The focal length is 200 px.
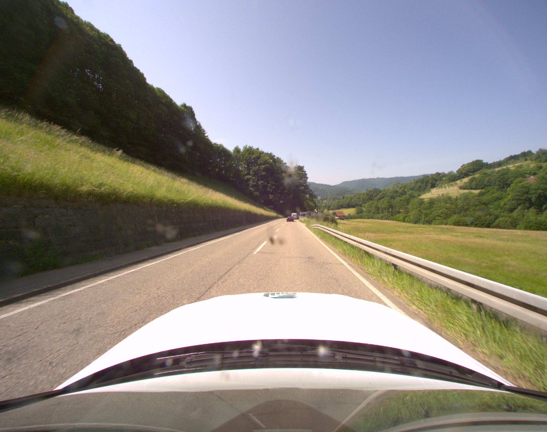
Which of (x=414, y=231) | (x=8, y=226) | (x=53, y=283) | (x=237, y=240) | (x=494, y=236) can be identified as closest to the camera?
(x=53, y=283)

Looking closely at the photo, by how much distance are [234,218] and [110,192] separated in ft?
56.7

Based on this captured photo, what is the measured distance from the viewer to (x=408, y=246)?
4835 centimetres

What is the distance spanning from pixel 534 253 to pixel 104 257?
200ft

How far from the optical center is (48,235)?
5.83 meters

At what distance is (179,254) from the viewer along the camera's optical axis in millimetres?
8327

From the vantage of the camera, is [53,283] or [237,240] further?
[237,240]

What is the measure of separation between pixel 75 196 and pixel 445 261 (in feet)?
155

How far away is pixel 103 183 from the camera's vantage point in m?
8.01

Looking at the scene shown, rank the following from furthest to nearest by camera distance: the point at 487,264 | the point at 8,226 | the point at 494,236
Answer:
1. the point at 494,236
2. the point at 487,264
3. the point at 8,226

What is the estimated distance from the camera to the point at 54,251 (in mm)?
5863

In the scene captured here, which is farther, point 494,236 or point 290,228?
point 494,236

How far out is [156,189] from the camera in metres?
12.2

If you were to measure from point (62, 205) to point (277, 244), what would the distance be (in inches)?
326

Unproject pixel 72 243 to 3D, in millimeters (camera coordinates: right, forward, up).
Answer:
(-6410, 6402, -900)

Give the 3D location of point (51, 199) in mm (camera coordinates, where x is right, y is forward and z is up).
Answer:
(-6689, 6064, 442)

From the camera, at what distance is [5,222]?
4978 mm

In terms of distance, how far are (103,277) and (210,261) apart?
2791mm

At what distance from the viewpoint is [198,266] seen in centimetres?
632

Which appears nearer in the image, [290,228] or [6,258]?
[6,258]

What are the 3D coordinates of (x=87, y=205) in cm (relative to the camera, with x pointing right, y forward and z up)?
(-663, 715, 33)

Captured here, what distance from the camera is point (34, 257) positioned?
5361 mm

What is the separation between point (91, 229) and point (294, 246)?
319 inches
